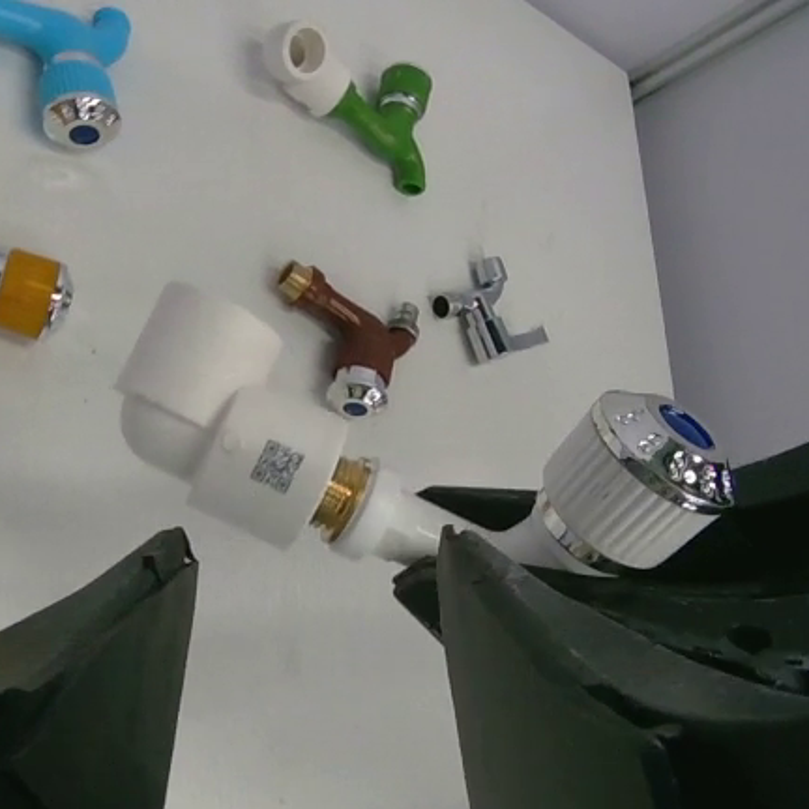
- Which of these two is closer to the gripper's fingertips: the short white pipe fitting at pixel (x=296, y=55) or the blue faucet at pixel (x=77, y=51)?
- The blue faucet
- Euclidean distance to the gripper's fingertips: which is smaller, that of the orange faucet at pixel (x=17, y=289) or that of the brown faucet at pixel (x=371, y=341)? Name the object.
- The orange faucet
